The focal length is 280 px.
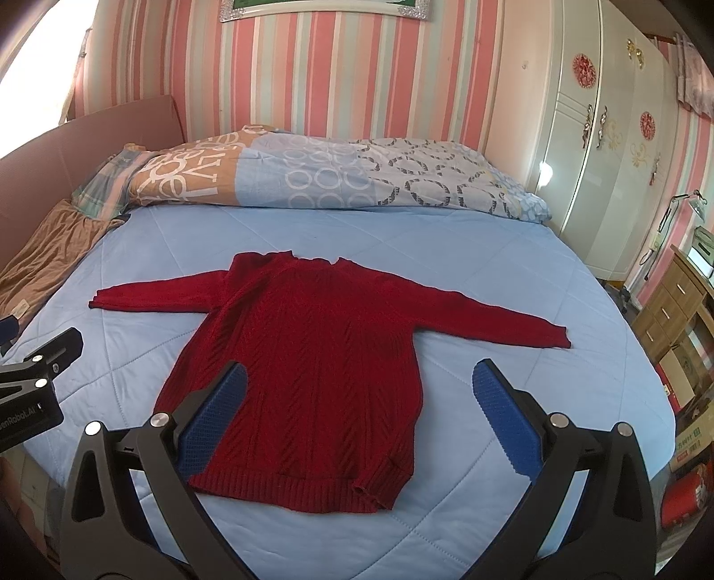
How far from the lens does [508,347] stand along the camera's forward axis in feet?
1.57

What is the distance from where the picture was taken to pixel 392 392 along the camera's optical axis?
1.281ft

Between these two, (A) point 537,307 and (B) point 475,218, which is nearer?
(A) point 537,307

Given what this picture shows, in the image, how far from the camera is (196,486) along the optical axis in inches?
9.32

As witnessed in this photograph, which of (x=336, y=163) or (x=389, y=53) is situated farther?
(x=389, y=53)

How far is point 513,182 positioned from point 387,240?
0.88m

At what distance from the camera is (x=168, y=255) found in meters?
0.65

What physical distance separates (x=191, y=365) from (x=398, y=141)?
58.40 inches

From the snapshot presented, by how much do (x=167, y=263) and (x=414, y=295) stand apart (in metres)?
0.65

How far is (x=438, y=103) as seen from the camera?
1468 mm

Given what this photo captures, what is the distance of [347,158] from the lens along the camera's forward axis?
992 millimetres

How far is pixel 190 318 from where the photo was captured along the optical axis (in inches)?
19.00

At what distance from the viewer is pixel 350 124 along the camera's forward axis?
158.5cm

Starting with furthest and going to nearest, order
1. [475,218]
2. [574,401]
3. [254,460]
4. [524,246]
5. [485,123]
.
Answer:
[485,123], [475,218], [524,246], [574,401], [254,460]

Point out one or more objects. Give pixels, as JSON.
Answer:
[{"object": "white wardrobe", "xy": [601, 156]}]

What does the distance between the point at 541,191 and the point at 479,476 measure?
1.49m

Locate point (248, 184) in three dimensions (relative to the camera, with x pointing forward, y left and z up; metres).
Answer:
(0.863, 0.378, 0.352)

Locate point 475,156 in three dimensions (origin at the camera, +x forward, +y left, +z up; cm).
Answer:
(133.3, -67.1, 72.8)
